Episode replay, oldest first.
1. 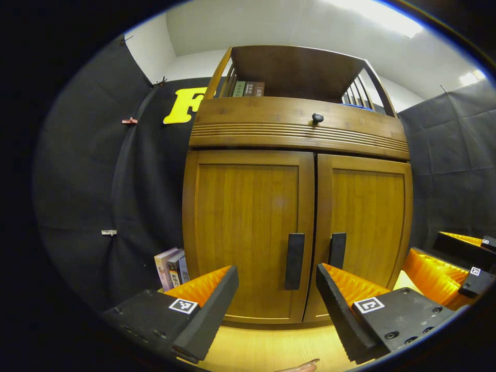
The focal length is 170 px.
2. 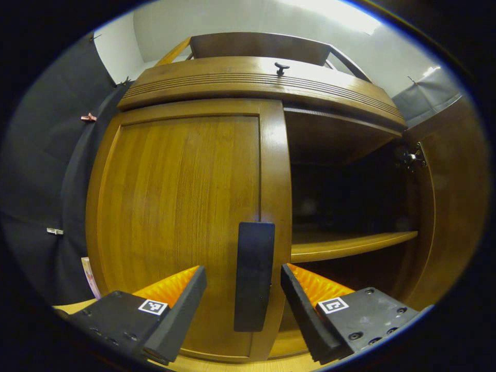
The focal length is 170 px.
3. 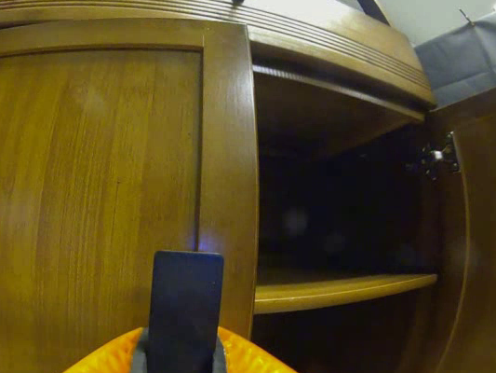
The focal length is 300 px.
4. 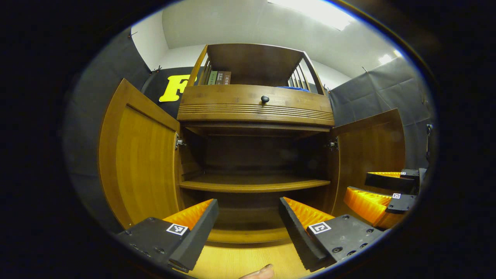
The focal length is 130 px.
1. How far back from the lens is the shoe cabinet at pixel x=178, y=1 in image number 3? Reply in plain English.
It's about 0.215 m away.
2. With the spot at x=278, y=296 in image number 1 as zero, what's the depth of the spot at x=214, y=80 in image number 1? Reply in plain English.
That's about 0.122 m.
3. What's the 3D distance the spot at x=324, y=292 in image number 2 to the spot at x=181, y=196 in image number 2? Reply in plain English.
That's roughly 0.163 m.
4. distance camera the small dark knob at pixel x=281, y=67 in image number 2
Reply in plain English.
It's roughly 0.196 m from the lens.
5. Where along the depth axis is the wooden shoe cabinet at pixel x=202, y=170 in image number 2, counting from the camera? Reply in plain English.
Close to 0.171 m.
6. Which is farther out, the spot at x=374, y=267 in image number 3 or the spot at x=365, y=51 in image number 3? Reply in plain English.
I think the spot at x=374, y=267 in image number 3.
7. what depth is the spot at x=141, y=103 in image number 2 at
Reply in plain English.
Depth: 0.189 m.
